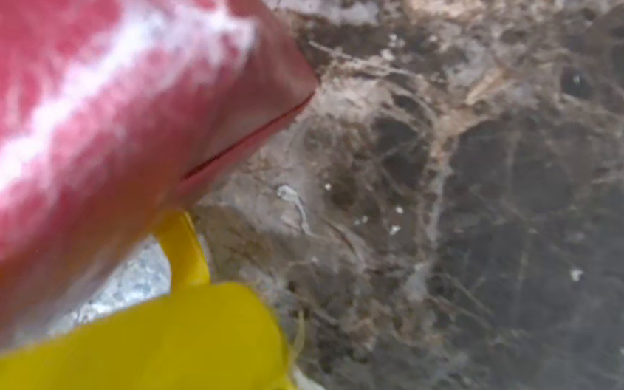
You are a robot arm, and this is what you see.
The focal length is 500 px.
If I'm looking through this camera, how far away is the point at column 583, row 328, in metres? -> Roughly 0.12 m from the viewpoint.
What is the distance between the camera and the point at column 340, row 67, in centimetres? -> Estimated at 11 cm.
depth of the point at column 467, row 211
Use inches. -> Roughly 5 in.
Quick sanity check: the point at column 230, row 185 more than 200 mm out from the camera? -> no
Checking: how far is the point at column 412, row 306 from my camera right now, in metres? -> 0.12 m from the camera.
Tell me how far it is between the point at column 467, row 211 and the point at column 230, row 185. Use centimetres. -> roughly 5 cm
